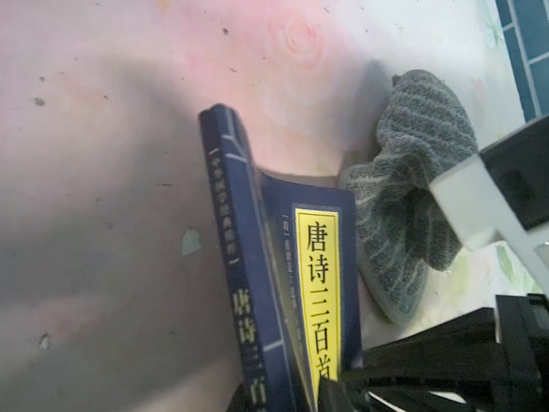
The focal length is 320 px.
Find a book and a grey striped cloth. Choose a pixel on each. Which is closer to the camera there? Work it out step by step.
Book: at (285, 226), depth ≈ 13.0 cm
Grey striped cloth: at (427, 139), depth ≈ 19.5 cm
Comparison: 13.0 < 19.5
Answer: book
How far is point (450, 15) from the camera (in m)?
0.349
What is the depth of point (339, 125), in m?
0.209
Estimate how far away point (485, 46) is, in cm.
41.1
